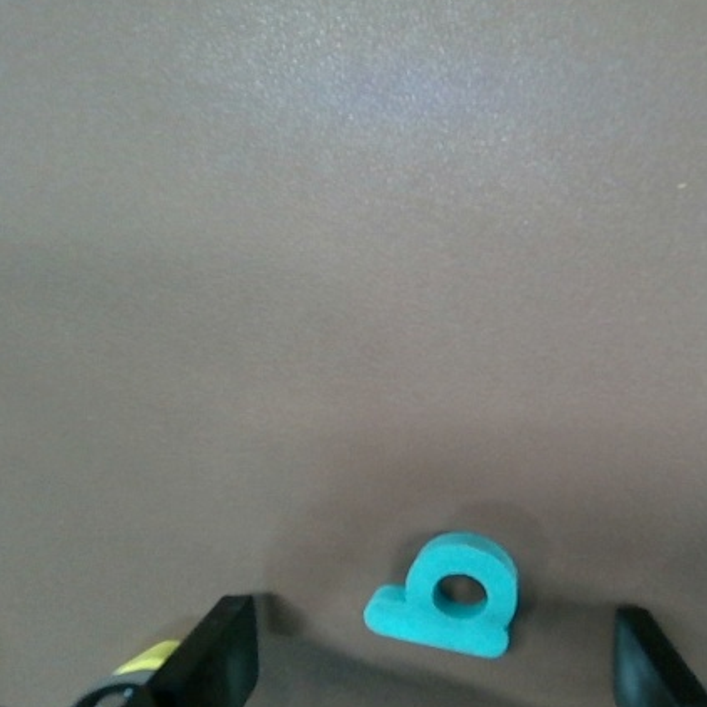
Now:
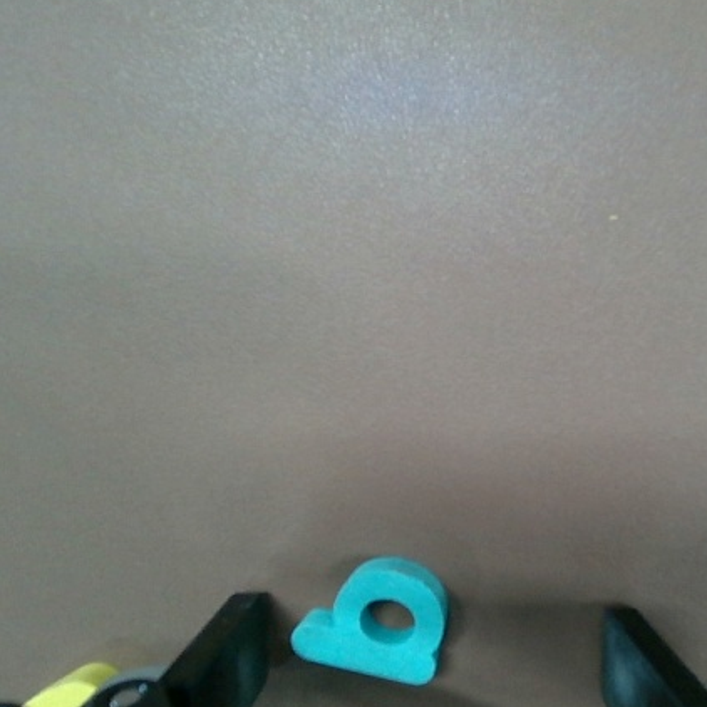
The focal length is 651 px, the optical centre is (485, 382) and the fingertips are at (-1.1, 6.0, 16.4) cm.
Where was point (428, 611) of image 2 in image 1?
[500, 584]
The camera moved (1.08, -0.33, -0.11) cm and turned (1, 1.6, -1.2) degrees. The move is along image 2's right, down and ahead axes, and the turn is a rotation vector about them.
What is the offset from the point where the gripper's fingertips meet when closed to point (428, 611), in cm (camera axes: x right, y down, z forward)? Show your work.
Match in image 1: (500, 584)
Lens distortion: small
Corrected for the turn = (500, 584) rotated by (-1, -1.6, 1.2) degrees = (477, 597)
Parallax in x = 477 - 428 = 49 px
Pixels from centre = 477 - 485 = -8 px
Depth = (focal length * move right - pixels from centre * move ahead) / parallax = (651 * 1.08 - (-8) * (-0.11)) / 49 = (703.08 - 0.88) / 49 = 702.2 / 49 = 14.3 cm
Right of the camera = (x - centre x) * depth / focal length = (428 - 485) * 14.3 / 651 = -1.3 cm
Down from the camera = (y - centre y) * depth / focal length = (611 - 382) * 14.3 / 651 = 5.0 cm
From the fingertips = (right, down, depth) - fingertips = (-1.3, 5.0, 14.3) - (-1.1, 6.0, 16.4) = (-0.2, -1.0, -2.1) cm
Would closing now pinch that exact spot? maybe
